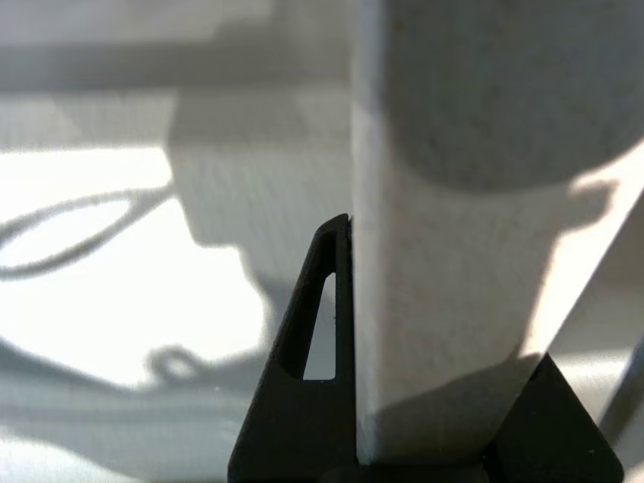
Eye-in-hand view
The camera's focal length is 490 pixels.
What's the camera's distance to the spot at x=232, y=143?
It's 18.4 cm away.
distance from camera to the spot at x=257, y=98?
The depth is 18.7 cm.
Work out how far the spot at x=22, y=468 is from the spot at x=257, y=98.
27.1 cm
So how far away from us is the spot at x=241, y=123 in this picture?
I'd estimate 18.6 cm.
